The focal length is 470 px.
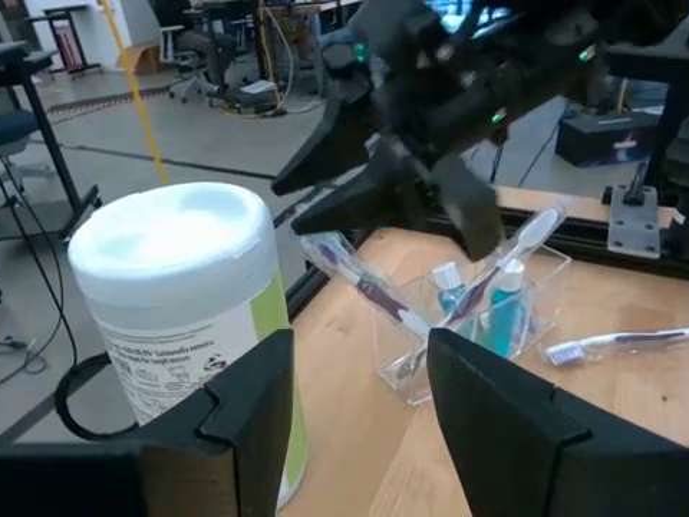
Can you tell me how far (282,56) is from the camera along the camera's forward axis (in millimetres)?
4439

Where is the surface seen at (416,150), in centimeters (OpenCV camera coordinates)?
(4.0, -6.0, 26.1)

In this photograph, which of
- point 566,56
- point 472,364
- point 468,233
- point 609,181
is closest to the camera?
point 472,364

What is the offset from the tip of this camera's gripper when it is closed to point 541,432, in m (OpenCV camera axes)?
(0.023, 0.003, -0.047)

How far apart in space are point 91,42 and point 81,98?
1.231 metres

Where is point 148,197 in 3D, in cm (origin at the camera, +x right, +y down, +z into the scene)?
(-11.3, -3.5, 26.0)

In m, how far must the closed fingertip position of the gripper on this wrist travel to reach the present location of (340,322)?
0.379

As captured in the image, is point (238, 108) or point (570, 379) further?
point (238, 108)

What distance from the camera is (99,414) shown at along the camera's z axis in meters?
1.393

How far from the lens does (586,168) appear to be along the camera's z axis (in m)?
2.809

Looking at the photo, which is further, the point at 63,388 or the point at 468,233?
the point at 63,388

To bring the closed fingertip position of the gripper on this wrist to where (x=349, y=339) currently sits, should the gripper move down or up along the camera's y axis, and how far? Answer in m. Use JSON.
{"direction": "down", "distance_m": 0.061}

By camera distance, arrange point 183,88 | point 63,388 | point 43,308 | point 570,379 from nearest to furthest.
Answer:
point 570,379 → point 63,388 → point 43,308 → point 183,88

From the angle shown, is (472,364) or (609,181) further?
(609,181)

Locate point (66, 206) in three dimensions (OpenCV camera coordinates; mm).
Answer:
(-1561, -295, 2506)

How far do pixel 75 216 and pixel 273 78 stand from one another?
2.572 metres

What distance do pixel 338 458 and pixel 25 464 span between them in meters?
0.347

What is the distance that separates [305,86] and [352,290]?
444.7 cm

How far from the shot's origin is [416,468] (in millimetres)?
343

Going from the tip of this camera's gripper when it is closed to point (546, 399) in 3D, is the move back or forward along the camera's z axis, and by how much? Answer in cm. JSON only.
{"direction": "back", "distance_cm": 3.8}

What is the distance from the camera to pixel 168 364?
22.0cm

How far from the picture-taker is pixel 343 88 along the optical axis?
0.981 feet

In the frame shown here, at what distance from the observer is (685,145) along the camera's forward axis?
18.90 inches

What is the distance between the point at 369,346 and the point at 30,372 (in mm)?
1662

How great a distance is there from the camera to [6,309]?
1929 millimetres

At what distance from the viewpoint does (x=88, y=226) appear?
0.232 m

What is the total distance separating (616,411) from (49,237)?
2.655m
